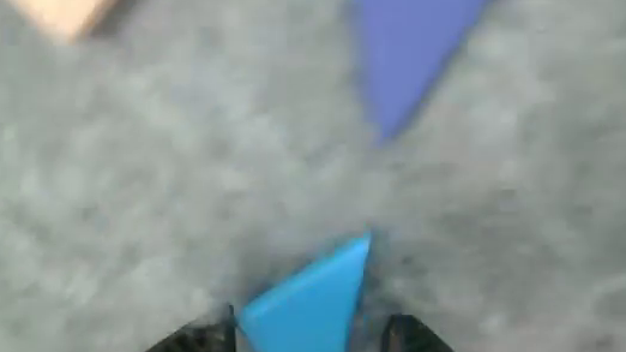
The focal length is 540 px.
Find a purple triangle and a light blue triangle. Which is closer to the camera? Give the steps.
Purple triangle: at (423, 11), depth ~ 9.4 cm
Light blue triangle: at (306, 321), depth ~ 11.7 cm
Compare the depths: 9.4 < 11.7
Closer: purple triangle
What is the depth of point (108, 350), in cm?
12.7
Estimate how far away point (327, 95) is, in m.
0.105
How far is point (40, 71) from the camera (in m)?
0.102
